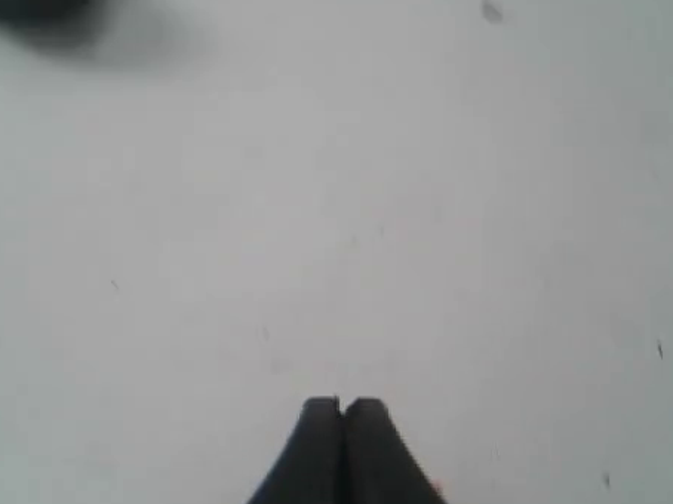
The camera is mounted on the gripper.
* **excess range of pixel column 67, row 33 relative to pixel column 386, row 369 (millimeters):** 135
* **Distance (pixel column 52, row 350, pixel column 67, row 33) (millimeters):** 226
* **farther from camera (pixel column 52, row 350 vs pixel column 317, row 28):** pixel column 317, row 28
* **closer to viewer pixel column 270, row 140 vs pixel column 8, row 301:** pixel column 8, row 301
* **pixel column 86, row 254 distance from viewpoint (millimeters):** 302
